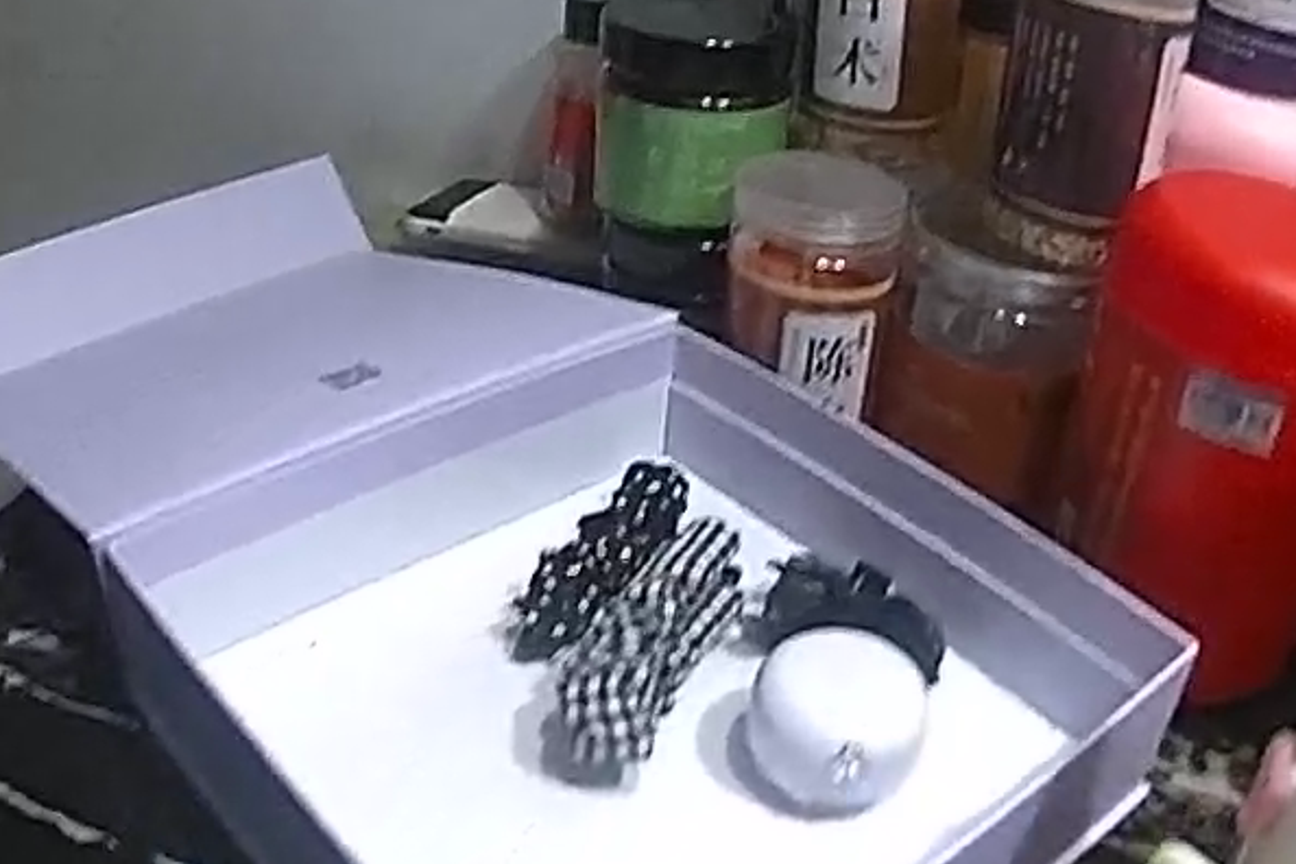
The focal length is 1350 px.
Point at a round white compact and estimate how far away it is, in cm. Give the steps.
Pixel: (841, 710)
Endpoints: (815, 811), (855, 630)
Apparent span = √((855 - 815)² + (811 - 630)²) = 185 px
Physical span ≈ 5.2 cm
Depth = focal length × physical span / apparent span = 1350 × 5.2 / 185 = 37.9 cm
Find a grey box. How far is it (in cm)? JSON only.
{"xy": [271, 413], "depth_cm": 43.3}
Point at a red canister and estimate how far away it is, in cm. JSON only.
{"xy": [1266, 324], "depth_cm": 31.9}
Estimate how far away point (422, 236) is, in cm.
60.8
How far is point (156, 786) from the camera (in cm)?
38.1
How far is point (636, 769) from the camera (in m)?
0.38
